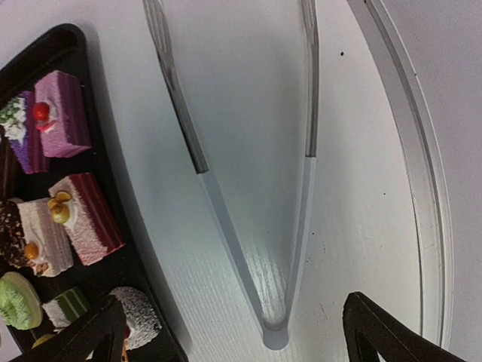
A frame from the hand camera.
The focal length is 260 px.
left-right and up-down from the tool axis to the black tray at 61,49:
left by 16 centimetres, up by 12 centimetres
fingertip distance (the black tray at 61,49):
26 centimetres
